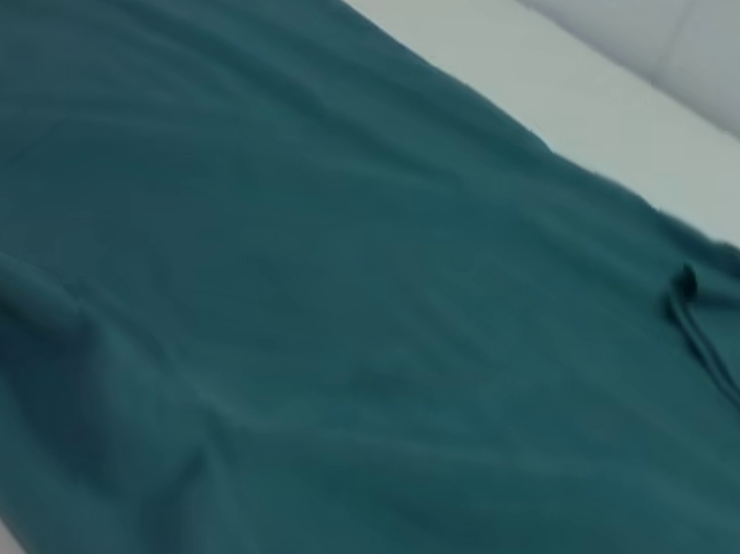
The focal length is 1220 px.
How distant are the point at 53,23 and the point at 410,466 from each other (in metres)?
0.310

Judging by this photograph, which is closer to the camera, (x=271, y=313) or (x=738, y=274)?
(x=271, y=313)

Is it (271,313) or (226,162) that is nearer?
(271,313)

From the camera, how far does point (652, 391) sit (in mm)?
448

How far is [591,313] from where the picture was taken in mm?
496

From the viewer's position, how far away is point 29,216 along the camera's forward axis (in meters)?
0.390

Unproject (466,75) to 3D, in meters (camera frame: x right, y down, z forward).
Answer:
(0.062, -0.127, 0.787)

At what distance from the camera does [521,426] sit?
0.387 m

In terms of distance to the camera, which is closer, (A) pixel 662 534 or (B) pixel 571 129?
(A) pixel 662 534

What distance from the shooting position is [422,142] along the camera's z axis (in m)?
0.615

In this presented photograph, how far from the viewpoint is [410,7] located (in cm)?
90.4

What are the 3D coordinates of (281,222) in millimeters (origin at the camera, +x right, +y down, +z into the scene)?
(-33, -20, 459)

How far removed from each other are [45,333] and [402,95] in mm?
375

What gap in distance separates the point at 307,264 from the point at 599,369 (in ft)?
0.374

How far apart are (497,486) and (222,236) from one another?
0.458ft

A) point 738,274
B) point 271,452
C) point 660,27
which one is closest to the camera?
point 271,452

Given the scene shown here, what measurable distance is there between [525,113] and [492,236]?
0.804 feet

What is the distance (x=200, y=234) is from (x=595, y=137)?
40.8 centimetres

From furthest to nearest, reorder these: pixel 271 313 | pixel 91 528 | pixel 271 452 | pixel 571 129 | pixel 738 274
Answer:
pixel 571 129 > pixel 738 274 > pixel 271 313 > pixel 271 452 > pixel 91 528

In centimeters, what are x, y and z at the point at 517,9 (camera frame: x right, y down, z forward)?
(12.7, -23.0, 107.4)

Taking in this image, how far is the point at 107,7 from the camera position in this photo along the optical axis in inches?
24.00

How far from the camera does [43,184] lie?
41.4 cm

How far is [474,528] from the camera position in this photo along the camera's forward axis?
324mm
